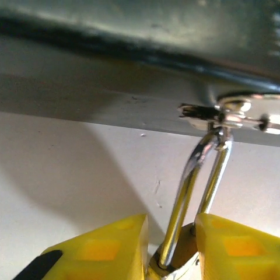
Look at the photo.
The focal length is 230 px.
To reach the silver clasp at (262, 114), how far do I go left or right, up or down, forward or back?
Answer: 25 mm right; 50 mm up; 7 mm back.
